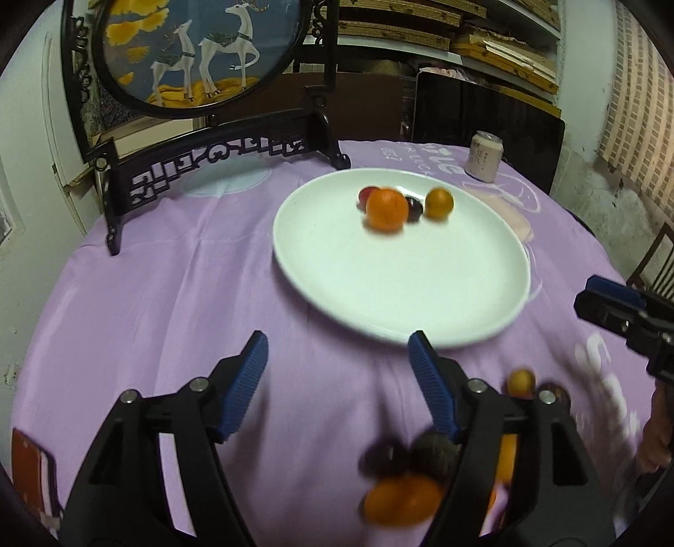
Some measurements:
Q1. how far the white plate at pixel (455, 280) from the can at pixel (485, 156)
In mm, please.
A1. 314 mm

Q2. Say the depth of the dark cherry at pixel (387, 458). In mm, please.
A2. 124 mm

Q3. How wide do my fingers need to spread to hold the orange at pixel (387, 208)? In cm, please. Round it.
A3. 4 cm

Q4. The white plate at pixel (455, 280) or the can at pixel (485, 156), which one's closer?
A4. the white plate

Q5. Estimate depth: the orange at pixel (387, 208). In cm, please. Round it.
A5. 25 cm

